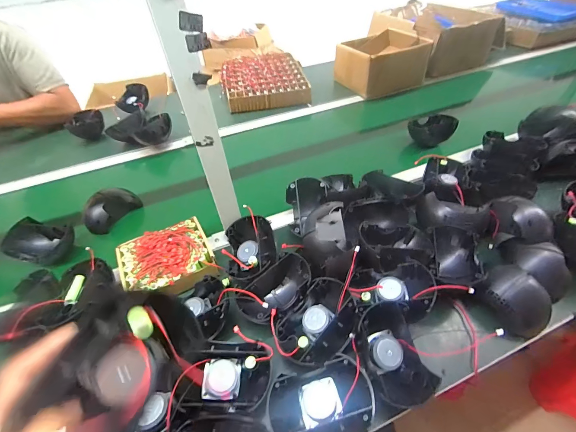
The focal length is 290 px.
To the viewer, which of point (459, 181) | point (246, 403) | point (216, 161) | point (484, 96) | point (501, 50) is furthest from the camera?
point (484, 96)

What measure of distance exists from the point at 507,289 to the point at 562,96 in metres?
1.652

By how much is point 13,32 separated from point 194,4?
1.236 metres

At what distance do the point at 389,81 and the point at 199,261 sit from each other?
3.098ft

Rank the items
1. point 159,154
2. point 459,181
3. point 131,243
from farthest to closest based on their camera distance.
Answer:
point 159,154, point 459,181, point 131,243

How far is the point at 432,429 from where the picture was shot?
937mm

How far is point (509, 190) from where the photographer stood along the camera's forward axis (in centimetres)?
62.5

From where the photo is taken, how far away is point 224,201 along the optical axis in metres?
0.546

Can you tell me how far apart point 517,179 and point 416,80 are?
2.091 feet

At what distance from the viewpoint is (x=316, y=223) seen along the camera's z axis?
515 mm

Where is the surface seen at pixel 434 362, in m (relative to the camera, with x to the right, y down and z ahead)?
(0.231, 0.231, 0.455)

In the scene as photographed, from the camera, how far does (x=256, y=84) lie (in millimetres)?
1101

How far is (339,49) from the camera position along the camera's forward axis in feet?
3.571

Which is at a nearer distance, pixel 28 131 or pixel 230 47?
pixel 28 131

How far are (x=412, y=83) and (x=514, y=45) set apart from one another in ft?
2.084

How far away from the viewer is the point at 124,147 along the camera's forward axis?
3.268ft

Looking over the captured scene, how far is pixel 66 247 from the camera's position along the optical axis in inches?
24.50

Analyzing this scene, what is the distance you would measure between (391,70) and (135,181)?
95.9 cm

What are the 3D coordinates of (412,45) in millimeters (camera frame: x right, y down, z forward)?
(451, -616, 1041)

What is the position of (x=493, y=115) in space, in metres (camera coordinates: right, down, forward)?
(0.867, -0.425, 1.213)

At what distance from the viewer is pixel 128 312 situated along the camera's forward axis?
228 millimetres

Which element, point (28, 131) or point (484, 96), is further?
point (484, 96)

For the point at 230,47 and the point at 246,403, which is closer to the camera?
the point at 246,403
